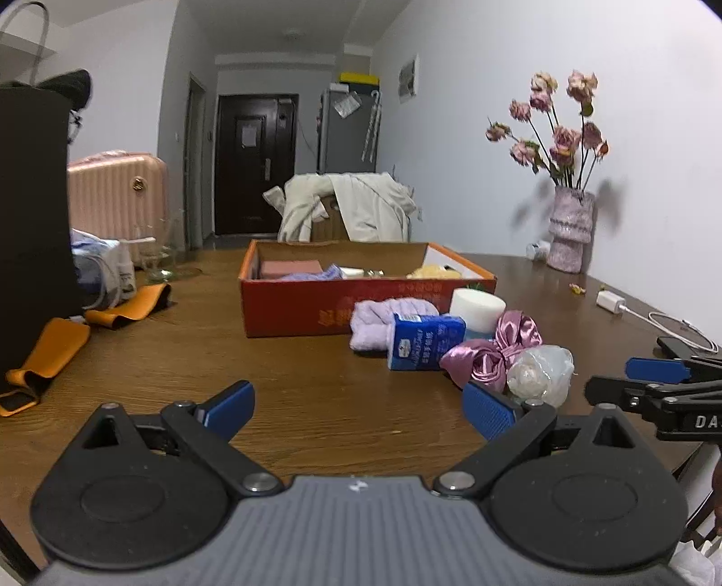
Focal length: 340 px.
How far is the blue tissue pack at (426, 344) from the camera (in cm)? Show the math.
Real size ≈ 5.6 cm
Opposite edges: (426, 370), (427, 315)
Size in pixels = sqrt((427 - 426)^2 + (370 - 315)^2) = 55 px
Depth = focal length * real size / size in pixels = 340 * 5.6 / 55 = 34.6 cm
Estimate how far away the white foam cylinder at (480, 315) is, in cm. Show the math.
Real size ≈ 5.4 cm
Opposite edges: (449, 310), (498, 319)
Size in pixels = sqrt((498 - 449)^2 + (319 - 310)^2) = 50 px
Depth = focal length * real size / size in pixels = 340 * 5.4 / 50 = 36.7 cm
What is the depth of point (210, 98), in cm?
354.4
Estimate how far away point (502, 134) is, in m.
0.872
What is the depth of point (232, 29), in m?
2.656
